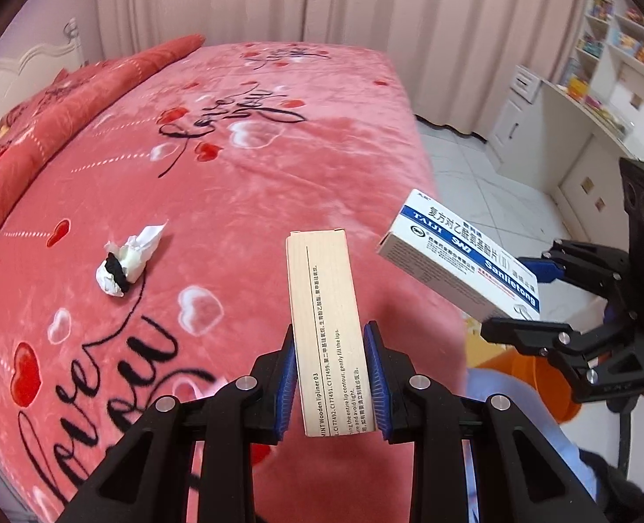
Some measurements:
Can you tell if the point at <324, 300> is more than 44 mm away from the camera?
Yes.
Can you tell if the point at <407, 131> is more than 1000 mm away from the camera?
No.
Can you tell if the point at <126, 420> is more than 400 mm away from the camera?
No.
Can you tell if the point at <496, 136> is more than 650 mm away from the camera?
Yes.
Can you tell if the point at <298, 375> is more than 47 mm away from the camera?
Yes.
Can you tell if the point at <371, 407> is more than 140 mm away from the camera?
No.
